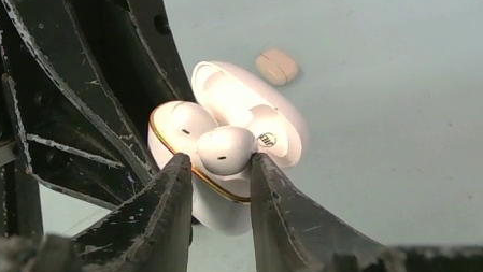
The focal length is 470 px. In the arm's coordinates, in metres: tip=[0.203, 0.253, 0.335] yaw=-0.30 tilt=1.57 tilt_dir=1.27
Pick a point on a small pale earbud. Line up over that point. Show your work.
Small pale earbud: pixel (228, 148)
Where the gripper would land: (218, 162)
Error right in the picture ≈ 0.003 m
Error up in the picture ≈ -0.001 m
Picture right, in the arm's axes = (cos(yaw), sin(yaw)) = (cos(-0.30), sin(-0.30)) = (0.955, -0.296)
Picture up, in the arm's axes = (-sin(yaw), cos(yaw)) = (0.296, 0.955)
Move = error right · picture right + error up · picture up = 0.003 · (0.955, -0.296) + (-0.001) · (0.296, 0.955) = (0.003, -0.002) m
New position = tip + move = (0.203, 0.253) + (0.003, -0.002) = (0.206, 0.251) m
Length of the move = √(0.003² + (-0.002)²) = 0.004 m
Lined up before moving (within 0.02 m)? 0.004 < 0.02, so yes
